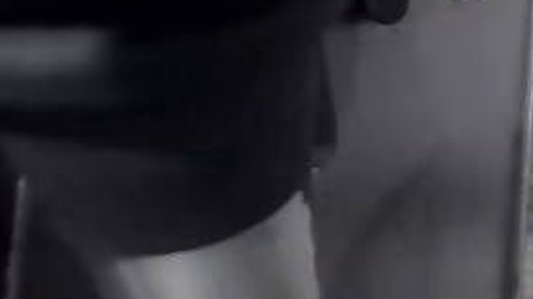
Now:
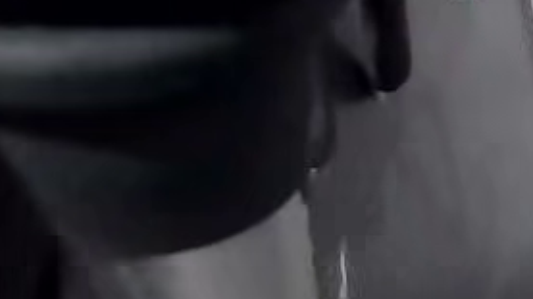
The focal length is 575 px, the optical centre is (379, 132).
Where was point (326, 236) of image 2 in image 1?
out of view
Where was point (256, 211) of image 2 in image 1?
on the gripper
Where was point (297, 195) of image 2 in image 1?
on the gripper
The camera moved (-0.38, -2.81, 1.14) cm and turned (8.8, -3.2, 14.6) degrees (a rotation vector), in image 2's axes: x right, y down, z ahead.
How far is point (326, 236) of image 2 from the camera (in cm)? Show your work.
In image 1: out of view, so can't triangulate
Estimated depth ≈ 12.0 cm
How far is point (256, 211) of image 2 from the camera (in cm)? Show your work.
In image 1: it moves with the camera, so can't triangulate
Estimated depth ≈ 6.5 cm
